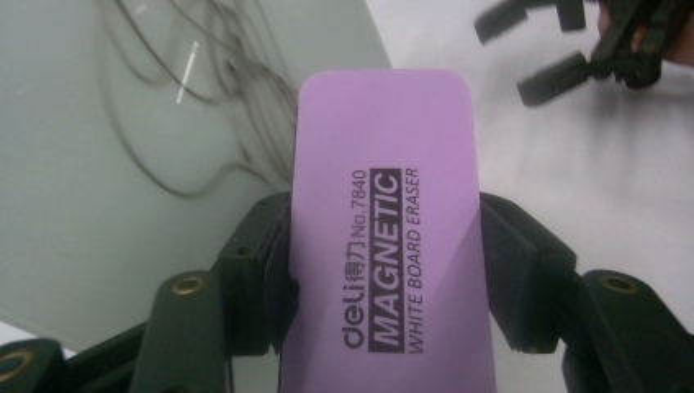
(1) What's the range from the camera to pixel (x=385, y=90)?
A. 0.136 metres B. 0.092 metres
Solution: B. 0.092 metres
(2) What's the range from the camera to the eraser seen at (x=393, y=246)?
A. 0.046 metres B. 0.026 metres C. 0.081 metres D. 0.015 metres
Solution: C. 0.081 metres
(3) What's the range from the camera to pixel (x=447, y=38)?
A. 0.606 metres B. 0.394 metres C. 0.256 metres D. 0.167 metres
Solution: B. 0.394 metres
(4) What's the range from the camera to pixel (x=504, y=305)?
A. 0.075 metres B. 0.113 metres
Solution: A. 0.075 metres
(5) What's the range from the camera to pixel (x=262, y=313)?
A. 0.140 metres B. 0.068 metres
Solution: B. 0.068 metres
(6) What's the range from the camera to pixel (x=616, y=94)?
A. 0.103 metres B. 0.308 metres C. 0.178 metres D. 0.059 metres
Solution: B. 0.308 metres
